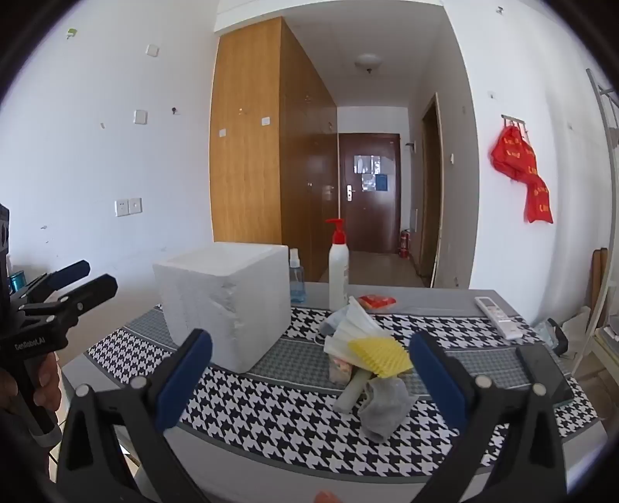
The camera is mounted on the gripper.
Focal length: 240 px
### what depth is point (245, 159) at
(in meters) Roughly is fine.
approximately 1.5 m

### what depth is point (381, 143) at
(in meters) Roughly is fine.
approximately 3.4 m

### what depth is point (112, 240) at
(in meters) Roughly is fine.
approximately 0.9 m

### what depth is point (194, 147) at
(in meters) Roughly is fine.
approximately 1.4 m

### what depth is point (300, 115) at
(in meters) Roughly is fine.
approximately 1.8 m

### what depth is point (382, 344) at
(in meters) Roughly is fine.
approximately 0.3 m

